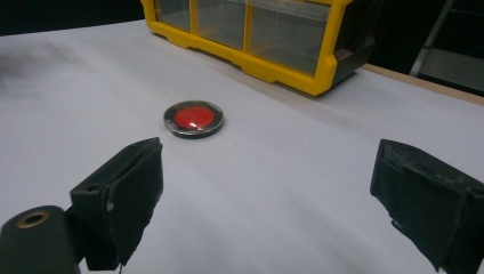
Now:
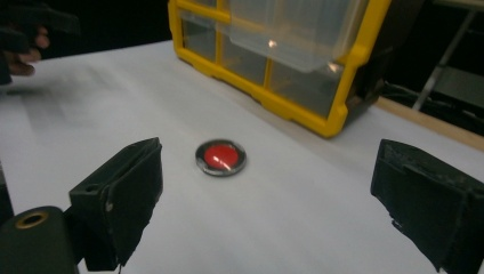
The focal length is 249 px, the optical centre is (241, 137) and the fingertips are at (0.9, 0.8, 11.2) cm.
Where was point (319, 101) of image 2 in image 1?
[305, 61]
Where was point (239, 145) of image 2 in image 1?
[215, 106]
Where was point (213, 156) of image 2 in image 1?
[185, 117]
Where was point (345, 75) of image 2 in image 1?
[331, 16]
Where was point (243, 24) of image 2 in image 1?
out of view
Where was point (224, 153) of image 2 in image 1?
[198, 114]
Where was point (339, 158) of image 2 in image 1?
[330, 116]
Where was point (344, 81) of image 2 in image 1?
[330, 24]
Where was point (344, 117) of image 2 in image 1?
[333, 69]
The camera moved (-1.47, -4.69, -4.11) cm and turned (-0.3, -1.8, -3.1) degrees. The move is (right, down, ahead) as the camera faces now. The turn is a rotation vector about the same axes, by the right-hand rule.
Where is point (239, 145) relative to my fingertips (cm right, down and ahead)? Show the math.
Same point in image 1: (215, 106)
Lens distortion: small
Without the rotation = (215, 106) rotated by (0.3, 1.8, 3.1) degrees = (225, 104)
Disparity in y = 104 - 145 = -41 px
Pixels from centre = 104 - 137 = -33 px
Depth = (focal length * move down - pixels from centre * move ahead) / disparity = (249 * (-4.69) - (-33) * (-4.11)) / (-41) = (-1167.81 - 135.63) / (-41) = -1303.44 / (-41) = 31.8 cm
Right of the camera = (x - centre x) * depth / focal length = (239 - 241) * 31.8 / 249 = -0.3 cm
Down from the camera = (y - centre y) * depth / focal length = (145 - 137) * 31.8 / 249 = 1.0 cm
Offset = (right, down, depth) - fingertips = (-0.3, 1.0, 31.8) - (0.9, 0.8, 11.2) = (-1.2, 0.2, 20.6) cm
Is that point where the fingertips would close? no
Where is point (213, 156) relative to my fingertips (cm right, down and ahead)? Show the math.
Same point in image 1: (185, 117)
Lens distortion: small
Without the rotation = (185, 117) rotated by (0.3, 1.8, 3.1) degrees = (194, 113)
Disparity in y = 113 - 156 = -43 px
Pixels from centre = 113 - 137 = -24 px
Depth = (focal length * move down - pixels from centre * move ahead) / disparity = (249 * (-4.69) - (-24) * (-4.11)) / (-43) = (-1167.81 - 98.64) / (-43) = -1266.45 / (-43) = 29.5 cm
Right of the camera = (x - centre x) * depth / focal length = (213 - 241) * 29.5 / 249 = -3.3 cm
Down from the camera = (y - centre y) * depth / focal length = (156 - 137) * 29.5 / 249 = 2.3 cm
Offset = (right, down, depth) - fingertips = (-3.3, 2.3, 29.5) - (0.9, 0.8, 11.2) = (-4.2, 1.5, 18.3) cm
Is that point where the fingertips would close? no
